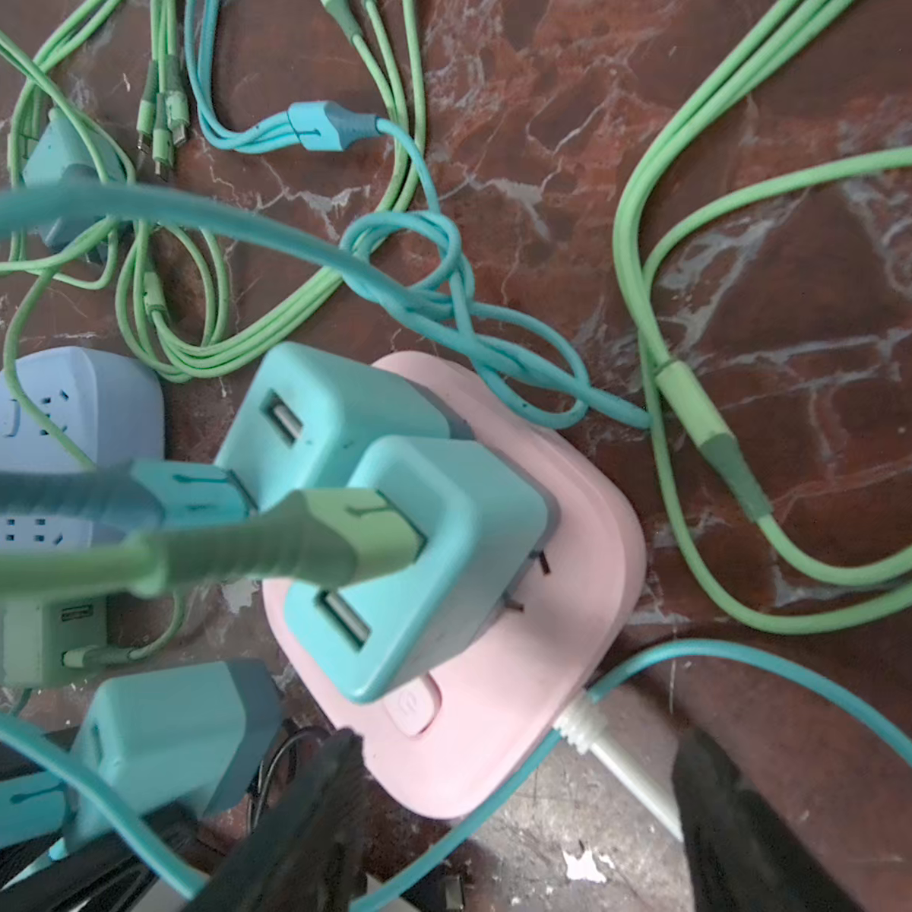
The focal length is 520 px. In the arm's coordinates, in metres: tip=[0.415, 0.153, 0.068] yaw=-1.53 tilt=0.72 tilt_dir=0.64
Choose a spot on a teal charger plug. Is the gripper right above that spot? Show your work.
Teal charger plug: pixel (376, 631)
Spot straight below the gripper: (559, 703)
Error right in the image ~ -0.014 m
Error up in the image ~ 0.023 m
Image right, in the arm's axes = (cos(yaw), sin(yaw)) = (cos(-1.53), sin(-1.53)) = (0.041, -0.999)
Image up, in the arm's axes = (-sin(yaw), cos(yaw)) = (0.999, 0.041)
Move = error right * image right + error up * image up = -0.014 * (0.041, -0.999) + 0.023 * (0.999, 0.041) = (0.022, 0.015) m
Target = tip + move = (0.415, 0.153) + (0.022, 0.015) = (0.437, 0.168) m
Distance to move = sqrt(0.022**2 + 0.015**2) = 0.027 m
Lined up (within 0.02 m)? 0.027 >= 0.02, so no
